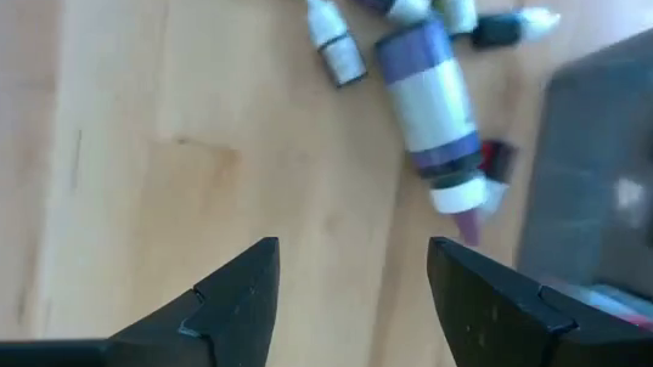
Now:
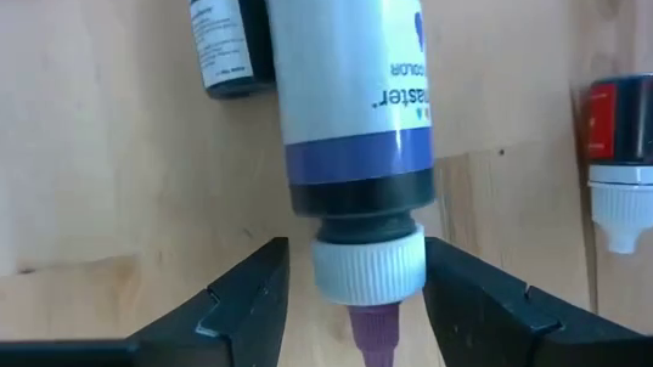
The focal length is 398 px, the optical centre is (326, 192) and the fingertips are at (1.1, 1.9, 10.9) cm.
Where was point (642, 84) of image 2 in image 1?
[501, 147]
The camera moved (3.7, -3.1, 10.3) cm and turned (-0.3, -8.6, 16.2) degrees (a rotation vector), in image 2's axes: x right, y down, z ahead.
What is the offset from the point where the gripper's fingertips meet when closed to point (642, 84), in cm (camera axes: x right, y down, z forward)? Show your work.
Match in image 1: (501, 147)
Lens distortion: small
With the camera's turn undone = (501, 147) rotated by (0.3, 8.6, -16.2) degrees = (555, 82)
Disparity in x = 555 − 642 = -87 px
Pixels from centre = 555 − 326 = 229 px
Depth = (focal length × move right − pixels from centre × move ahead) ÷ disparity = (398 × 3.7 − 229 × 10.3) ÷ (-87) = (1472.6 − 2358.7) ÷ (-87) = -886.1 ÷ (-87) = 10.2 cm
Right of the camera = (x − centre x) × depth ÷ focal length = (642 − 326) × 10.2 ÷ 398 = 8.1 cm
Down from the camera = (y − centre y) × depth ÷ focal length = (84 − 192) × 10.2 ÷ 398 = -2.8 cm
From the fingertips = (right, down, depth) − fingertips = (8.1, -2.8, 10.2) − (1.1, 1.9, 10.9) = (7.0, -4.7, -0.7) cm
If I closed now, would that point be between the fingertips? no
